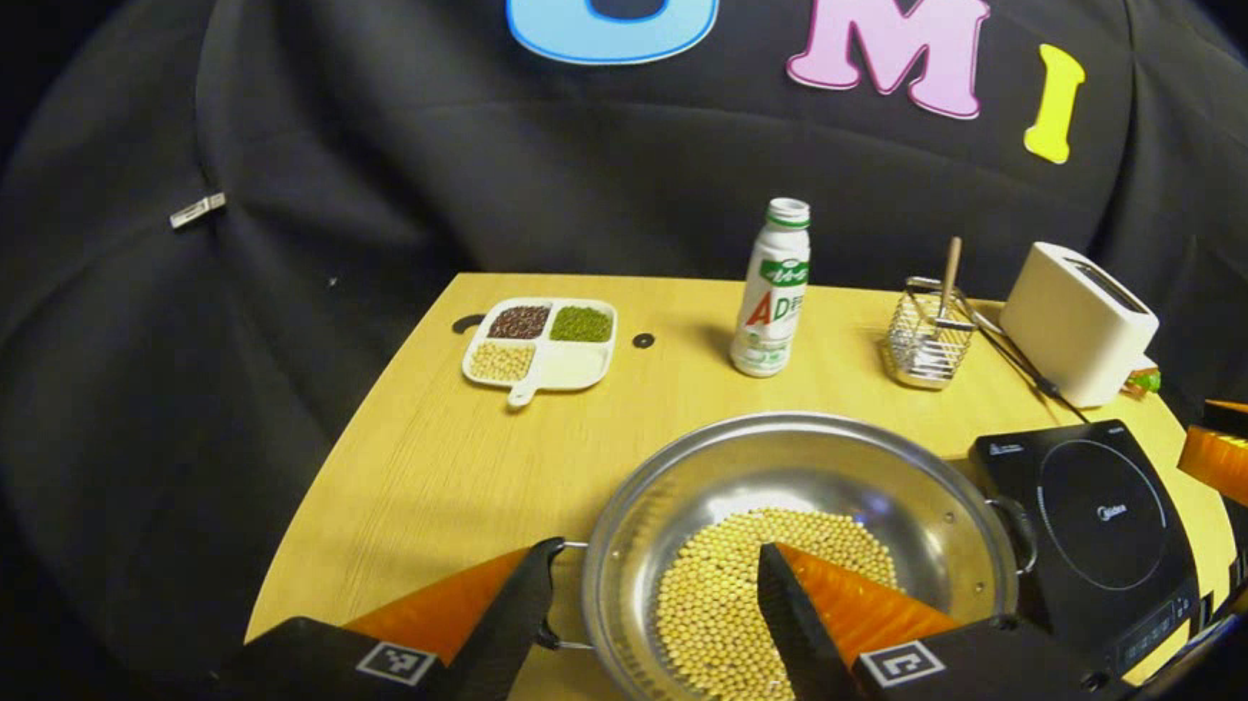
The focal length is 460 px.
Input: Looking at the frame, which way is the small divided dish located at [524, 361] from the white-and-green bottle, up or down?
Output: down
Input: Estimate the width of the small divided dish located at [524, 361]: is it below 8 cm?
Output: no
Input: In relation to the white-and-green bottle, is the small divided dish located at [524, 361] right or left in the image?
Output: left
